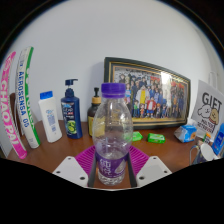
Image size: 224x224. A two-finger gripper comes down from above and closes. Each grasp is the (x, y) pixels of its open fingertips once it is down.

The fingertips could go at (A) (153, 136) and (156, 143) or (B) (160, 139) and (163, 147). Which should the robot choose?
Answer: A

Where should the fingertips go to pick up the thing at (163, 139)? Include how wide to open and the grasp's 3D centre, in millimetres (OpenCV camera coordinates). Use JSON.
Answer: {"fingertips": [[146, 140], [164, 142]], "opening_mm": 90, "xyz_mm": [192, 133, 336]}

